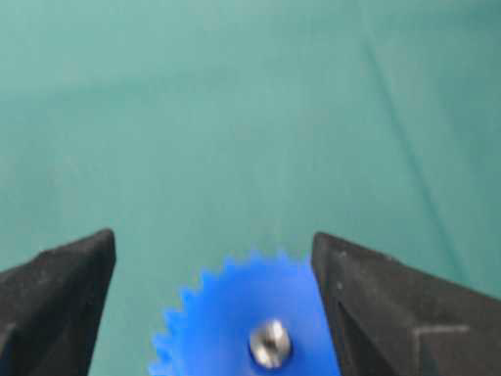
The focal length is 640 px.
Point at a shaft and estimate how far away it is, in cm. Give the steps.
Position in the image: (271, 343)
Edges: (259, 327), (283, 365)
Apparent size = sqrt((283 - 259)**2 + (365 - 327)**2) = 45 px
Actual size ~ 1.3 cm
Distance = focal length * actual size / apparent size = 640 * 1.3 / 45 = 18.5 cm
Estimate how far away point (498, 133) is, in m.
0.28
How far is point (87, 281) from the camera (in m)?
0.14
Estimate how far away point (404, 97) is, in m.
0.29
